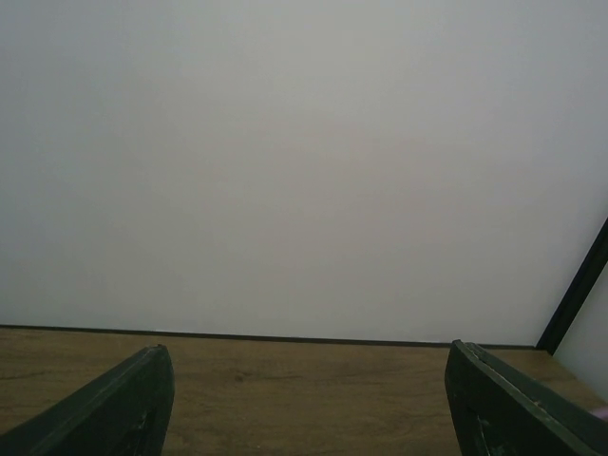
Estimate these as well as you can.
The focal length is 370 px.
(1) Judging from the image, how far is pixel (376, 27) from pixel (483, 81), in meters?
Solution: 0.21 m.
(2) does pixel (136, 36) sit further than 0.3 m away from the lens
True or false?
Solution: True.
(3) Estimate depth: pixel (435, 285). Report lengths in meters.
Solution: 0.76 m.
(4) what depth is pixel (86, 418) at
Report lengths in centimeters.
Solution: 6 cm.
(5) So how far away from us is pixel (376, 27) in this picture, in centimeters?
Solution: 53 cm.
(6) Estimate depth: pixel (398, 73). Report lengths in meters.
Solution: 0.57 m.
